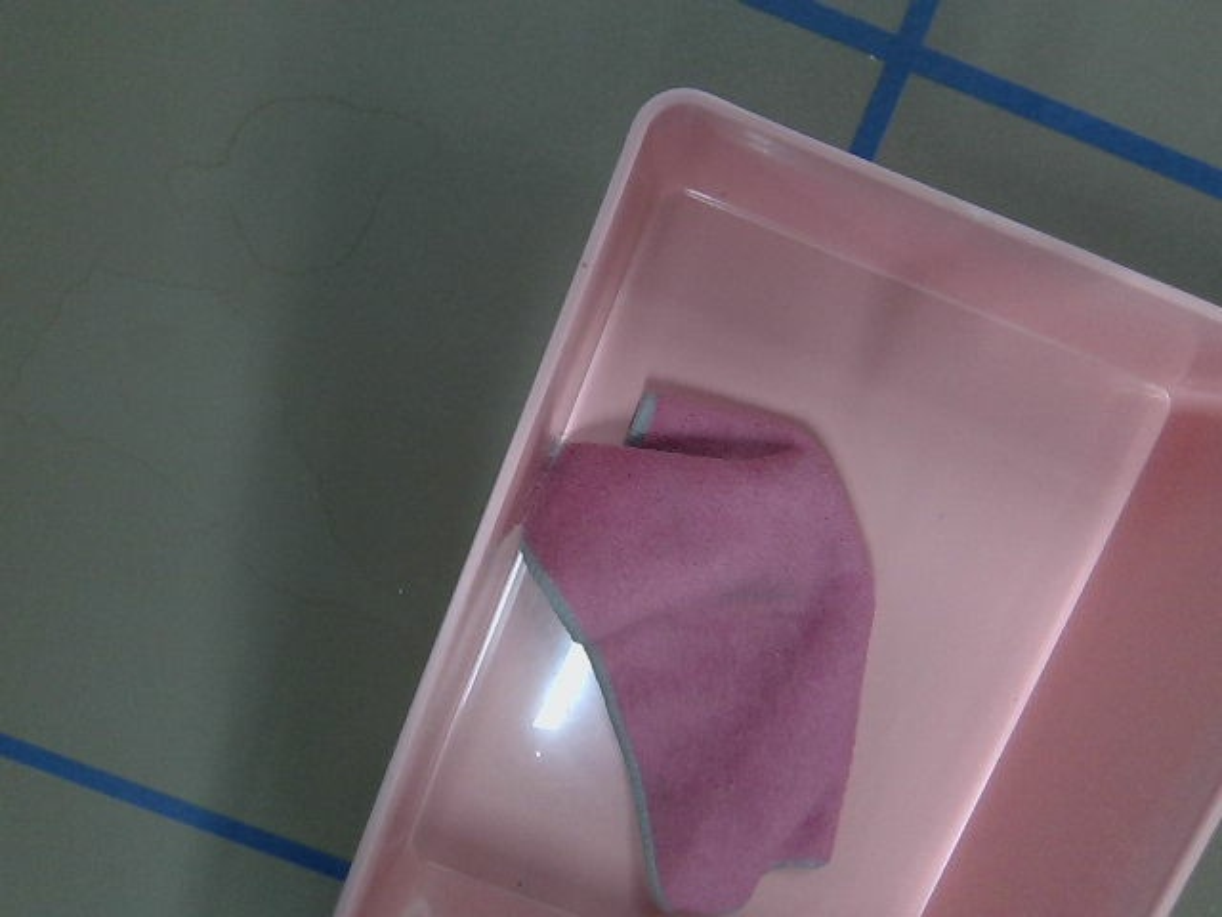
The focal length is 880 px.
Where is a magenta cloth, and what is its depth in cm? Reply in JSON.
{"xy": [697, 554], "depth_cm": 33.4}
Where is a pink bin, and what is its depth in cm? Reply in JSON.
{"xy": [1012, 396], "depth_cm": 34.9}
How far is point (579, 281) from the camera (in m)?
0.247
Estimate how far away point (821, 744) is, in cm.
35.6
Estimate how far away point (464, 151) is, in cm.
34.2
